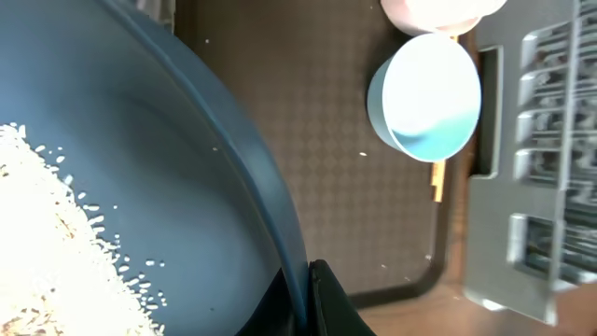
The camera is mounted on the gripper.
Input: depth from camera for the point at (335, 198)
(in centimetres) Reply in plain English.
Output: Somewhere near 31.4 cm.
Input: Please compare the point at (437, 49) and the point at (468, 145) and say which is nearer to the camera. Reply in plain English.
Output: Should be the point at (437, 49).
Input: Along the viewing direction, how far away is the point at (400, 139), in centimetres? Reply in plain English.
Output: Depth: 32.7 cm.
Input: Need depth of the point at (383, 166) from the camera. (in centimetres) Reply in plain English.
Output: The depth is 33.1 cm.
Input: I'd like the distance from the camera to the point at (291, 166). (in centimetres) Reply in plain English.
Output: It's 29.3 cm away.
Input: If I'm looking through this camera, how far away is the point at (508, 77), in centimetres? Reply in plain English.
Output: Approximately 32.5 cm.
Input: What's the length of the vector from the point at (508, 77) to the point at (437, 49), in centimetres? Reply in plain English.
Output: Roughly 9.8 cm.
